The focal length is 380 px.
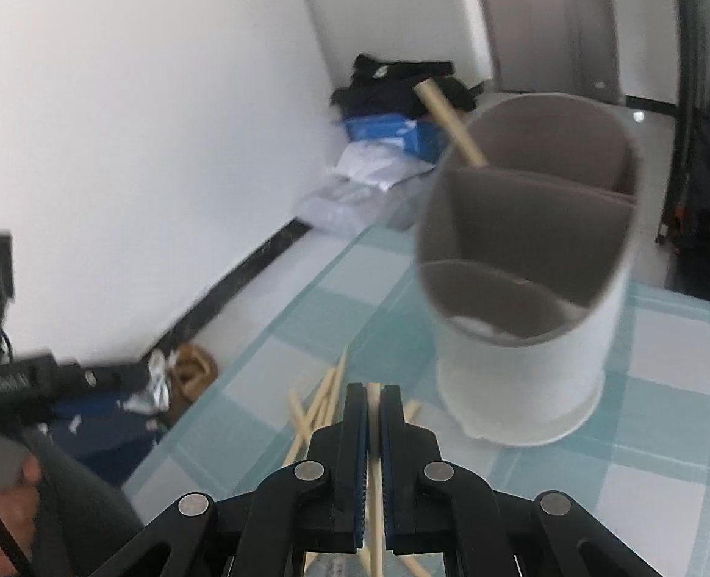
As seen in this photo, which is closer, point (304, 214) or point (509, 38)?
point (304, 214)

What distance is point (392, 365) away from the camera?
278 mm

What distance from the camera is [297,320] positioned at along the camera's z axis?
0.34 meters

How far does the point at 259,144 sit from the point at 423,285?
1054mm

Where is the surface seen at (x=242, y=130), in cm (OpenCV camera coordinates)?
(-33.8, -46.8, 101.7)

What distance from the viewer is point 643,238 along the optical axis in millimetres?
828

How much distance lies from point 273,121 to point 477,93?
1608 millimetres

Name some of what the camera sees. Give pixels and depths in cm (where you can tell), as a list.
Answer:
- holder (529, 363): 14.6 cm
- single chopstick (377, 546)

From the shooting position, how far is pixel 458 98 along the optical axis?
1.28 m

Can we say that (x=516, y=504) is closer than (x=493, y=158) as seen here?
Yes

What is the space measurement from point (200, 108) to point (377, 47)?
0.87 meters

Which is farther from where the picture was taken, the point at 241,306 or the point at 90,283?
the point at 241,306

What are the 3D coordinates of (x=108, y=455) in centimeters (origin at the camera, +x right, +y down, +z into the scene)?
(-49.2, 32.4, 57.4)

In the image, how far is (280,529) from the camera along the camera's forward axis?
6.0cm

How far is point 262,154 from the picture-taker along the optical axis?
1.10 metres

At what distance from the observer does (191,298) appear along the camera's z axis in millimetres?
1044

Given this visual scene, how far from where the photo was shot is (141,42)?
69.9 centimetres

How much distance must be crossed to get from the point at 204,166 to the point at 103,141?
31.1 centimetres
